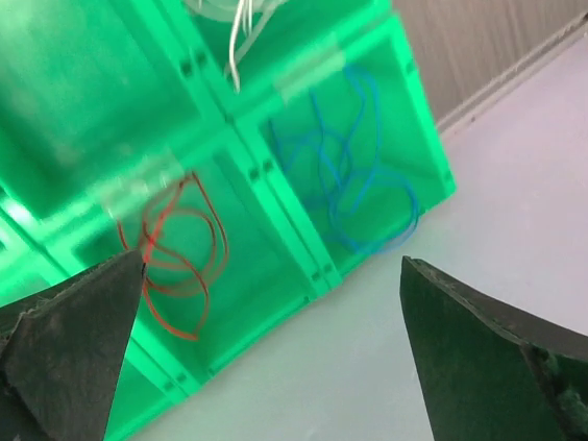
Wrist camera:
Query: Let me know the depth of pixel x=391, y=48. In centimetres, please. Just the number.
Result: 28.1
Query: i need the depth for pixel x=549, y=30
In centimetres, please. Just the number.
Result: 44.4
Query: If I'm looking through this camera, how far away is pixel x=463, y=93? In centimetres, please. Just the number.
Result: 42.0
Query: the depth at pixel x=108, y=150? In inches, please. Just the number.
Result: 11.0
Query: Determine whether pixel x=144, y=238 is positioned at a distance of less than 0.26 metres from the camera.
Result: Nope.
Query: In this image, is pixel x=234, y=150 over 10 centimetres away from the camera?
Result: Yep.
